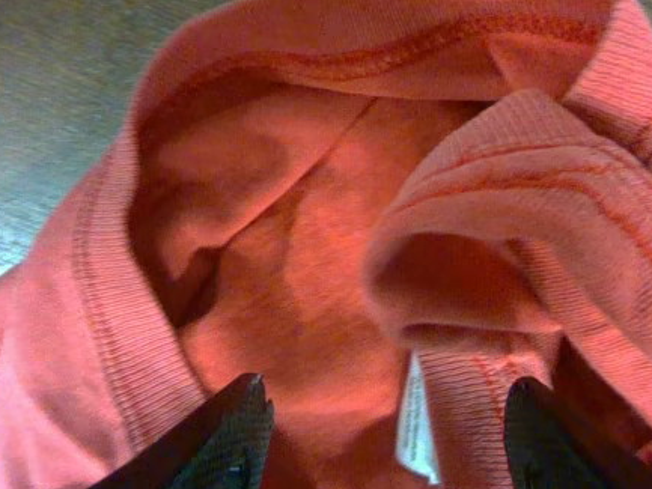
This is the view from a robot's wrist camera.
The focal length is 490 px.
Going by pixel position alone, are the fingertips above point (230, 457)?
Yes.

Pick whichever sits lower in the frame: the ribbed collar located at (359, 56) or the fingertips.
In the frame, the fingertips appear lower than the ribbed collar located at (359, 56).

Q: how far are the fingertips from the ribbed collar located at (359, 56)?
93 millimetres in a straight line.

